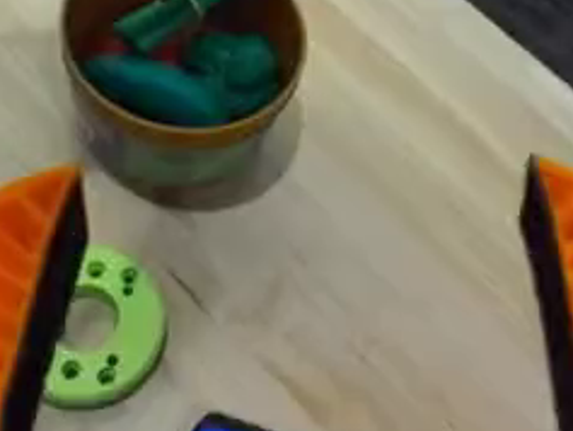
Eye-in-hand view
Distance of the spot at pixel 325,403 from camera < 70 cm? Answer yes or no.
yes
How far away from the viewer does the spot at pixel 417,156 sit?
It's roughly 60.0 cm from the lens.
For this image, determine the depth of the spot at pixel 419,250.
It's roughly 57.0 cm from the lens.
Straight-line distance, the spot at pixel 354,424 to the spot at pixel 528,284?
Around 15.0 cm.
